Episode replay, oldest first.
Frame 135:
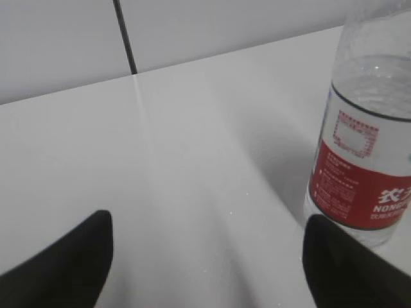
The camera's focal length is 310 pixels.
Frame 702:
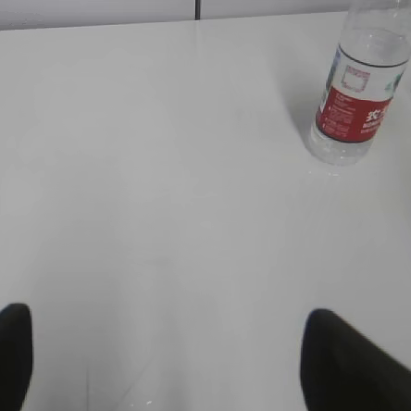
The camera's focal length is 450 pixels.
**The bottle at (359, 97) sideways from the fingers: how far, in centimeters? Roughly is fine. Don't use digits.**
Sixteen centimetres to the right

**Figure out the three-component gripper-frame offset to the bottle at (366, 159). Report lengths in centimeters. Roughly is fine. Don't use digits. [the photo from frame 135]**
Eight centimetres to the right, then one centimetre up, then five centimetres forward

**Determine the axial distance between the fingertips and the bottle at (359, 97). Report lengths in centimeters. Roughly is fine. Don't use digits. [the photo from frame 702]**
Thirty centimetres

